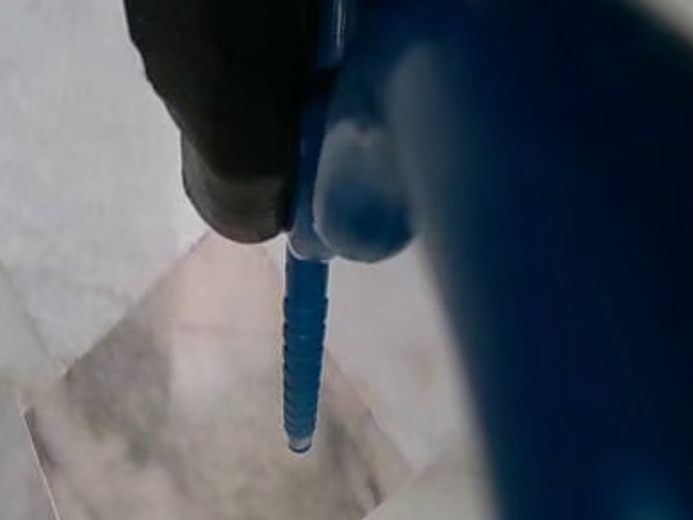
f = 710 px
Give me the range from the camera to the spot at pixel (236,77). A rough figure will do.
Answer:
7 cm
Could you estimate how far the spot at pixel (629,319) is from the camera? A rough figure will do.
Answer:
7 cm
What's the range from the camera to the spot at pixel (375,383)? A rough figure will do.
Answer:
68 cm
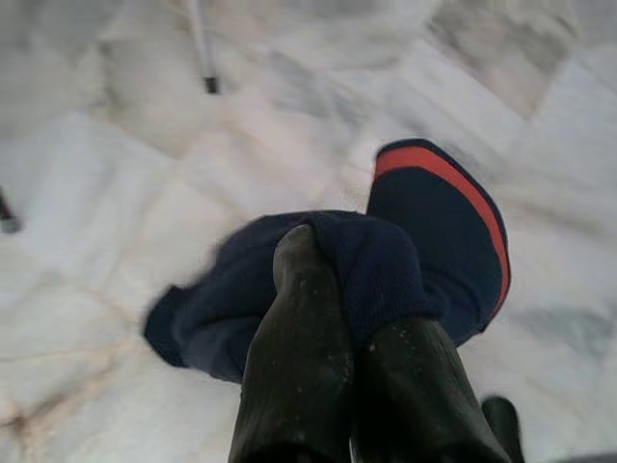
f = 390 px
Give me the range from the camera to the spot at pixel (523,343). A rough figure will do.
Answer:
66 cm
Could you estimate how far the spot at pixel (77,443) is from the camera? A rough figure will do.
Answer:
57 cm
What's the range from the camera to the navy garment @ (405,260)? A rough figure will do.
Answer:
7 cm
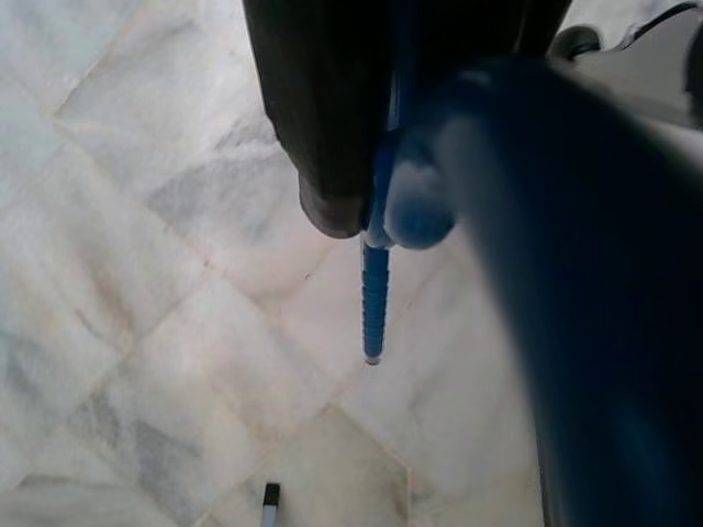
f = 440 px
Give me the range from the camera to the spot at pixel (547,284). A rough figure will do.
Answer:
8 cm
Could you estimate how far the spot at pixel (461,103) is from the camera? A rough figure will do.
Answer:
8 cm
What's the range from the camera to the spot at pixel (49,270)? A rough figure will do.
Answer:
66 cm
